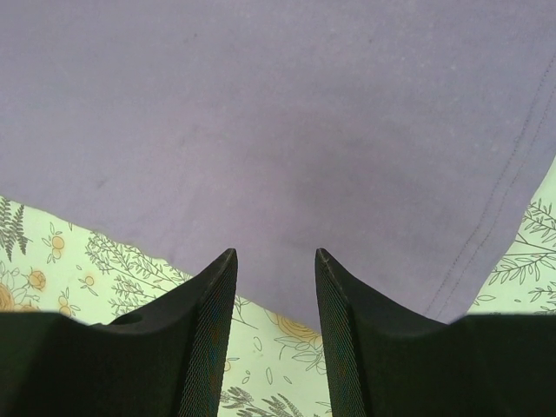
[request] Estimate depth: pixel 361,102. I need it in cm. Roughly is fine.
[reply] 21
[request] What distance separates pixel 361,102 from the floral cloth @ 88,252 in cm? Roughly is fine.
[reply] 24
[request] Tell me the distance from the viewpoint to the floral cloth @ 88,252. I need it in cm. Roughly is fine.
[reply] 28
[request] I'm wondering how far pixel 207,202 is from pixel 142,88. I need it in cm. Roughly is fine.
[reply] 10
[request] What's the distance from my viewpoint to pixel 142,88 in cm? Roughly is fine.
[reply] 25
